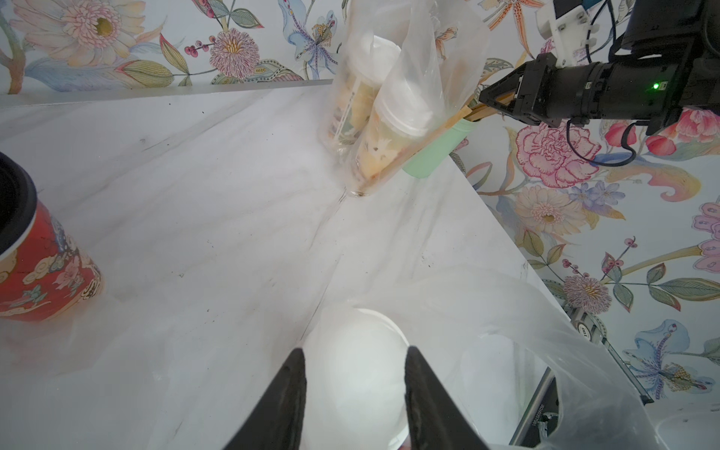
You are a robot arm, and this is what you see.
[request] Sanity check: how long is the bagged white lid at (x=401, y=107) really? I need it in cm. Number only.
[reply] 7.3
[request] Identify whichever of the mint-green cup and the bagged white lid at (x=401, y=107) lies farther from the camera.
[reply] mint-green cup
